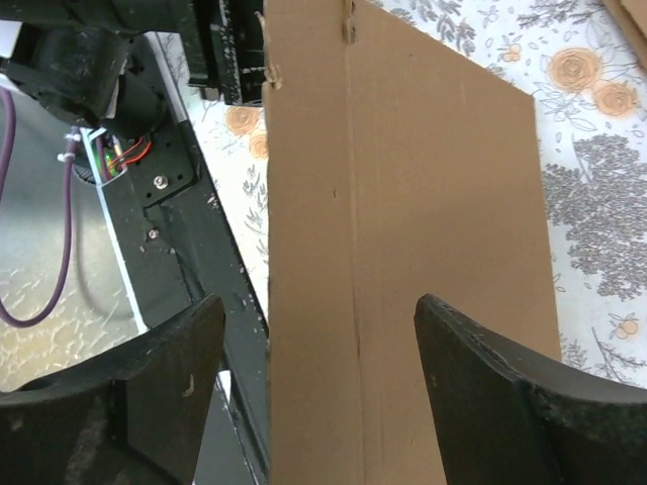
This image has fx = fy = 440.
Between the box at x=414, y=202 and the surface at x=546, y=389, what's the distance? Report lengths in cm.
Somewhere around 14.6 centimeters.
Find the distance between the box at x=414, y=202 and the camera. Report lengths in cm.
Looks like 20.6 centimeters.
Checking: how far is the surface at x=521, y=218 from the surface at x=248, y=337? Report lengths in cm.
About 25.7 centimeters.
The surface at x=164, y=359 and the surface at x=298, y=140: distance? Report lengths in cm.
Somewhere around 9.6 centimeters.
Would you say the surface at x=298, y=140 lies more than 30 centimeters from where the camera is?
No
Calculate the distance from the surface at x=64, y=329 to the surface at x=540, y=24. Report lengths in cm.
My estimate is 55.3 centimeters.
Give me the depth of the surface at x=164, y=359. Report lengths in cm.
I'd say 9.2 centimeters.
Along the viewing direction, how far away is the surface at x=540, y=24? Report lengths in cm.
Approximately 37.7 centimeters.
